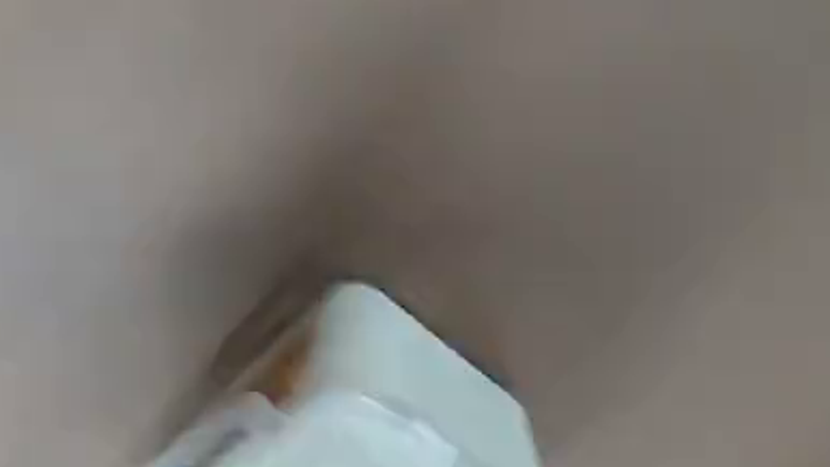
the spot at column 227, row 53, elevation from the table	0.0 cm.
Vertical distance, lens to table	35.9 cm.
